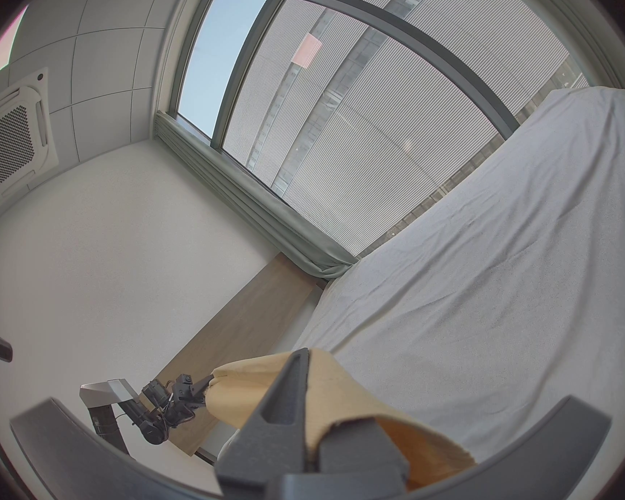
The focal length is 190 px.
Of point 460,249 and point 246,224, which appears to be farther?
point 246,224

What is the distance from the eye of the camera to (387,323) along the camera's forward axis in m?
0.544

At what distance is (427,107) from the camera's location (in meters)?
0.774

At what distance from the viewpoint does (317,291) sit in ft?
5.081

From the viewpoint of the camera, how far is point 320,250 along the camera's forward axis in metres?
1.397

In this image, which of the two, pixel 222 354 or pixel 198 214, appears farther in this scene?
pixel 198 214

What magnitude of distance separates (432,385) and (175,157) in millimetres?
2474

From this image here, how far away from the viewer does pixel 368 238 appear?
135.3 centimetres

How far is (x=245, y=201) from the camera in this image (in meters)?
1.422

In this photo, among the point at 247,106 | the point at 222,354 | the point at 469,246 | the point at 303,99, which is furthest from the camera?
the point at 247,106

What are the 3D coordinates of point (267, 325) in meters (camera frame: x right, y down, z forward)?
(-0.290, 0.483, 1.131)

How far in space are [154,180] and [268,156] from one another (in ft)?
3.559

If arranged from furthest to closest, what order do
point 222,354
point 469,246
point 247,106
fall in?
point 247,106
point 222,354
point 469,246

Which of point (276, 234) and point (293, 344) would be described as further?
point (276, 234)

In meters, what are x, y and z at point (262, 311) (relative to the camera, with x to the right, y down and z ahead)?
(-0.326, 0.402, 1.173)

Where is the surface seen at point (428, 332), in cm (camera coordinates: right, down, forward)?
(27.8, 19.7, 38.5)

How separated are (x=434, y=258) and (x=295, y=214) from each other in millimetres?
1024

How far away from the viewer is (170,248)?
3.672ft

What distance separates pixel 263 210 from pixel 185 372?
118.6cm

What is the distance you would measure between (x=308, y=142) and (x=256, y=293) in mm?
1095

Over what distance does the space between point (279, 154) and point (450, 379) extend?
1524 mm

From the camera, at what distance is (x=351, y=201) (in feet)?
4.192

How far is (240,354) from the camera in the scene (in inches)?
37.28
